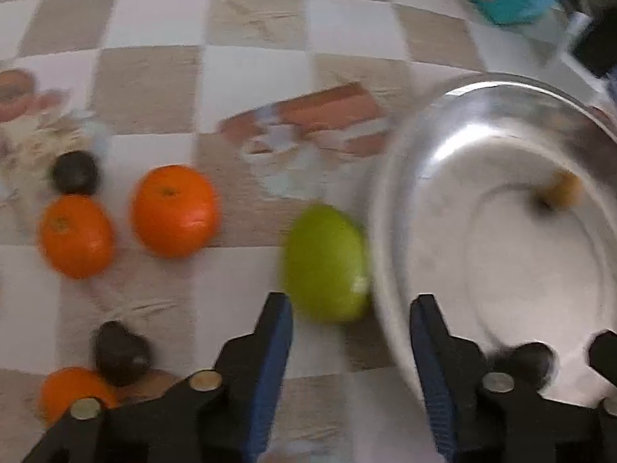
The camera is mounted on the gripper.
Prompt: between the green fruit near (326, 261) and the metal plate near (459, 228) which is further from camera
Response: The metal plate.

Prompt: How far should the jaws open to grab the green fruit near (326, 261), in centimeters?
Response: 3.4 cm.

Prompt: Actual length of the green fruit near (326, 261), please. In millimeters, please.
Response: 49 mm.

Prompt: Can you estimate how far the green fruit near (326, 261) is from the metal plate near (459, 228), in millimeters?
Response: 94 mm.

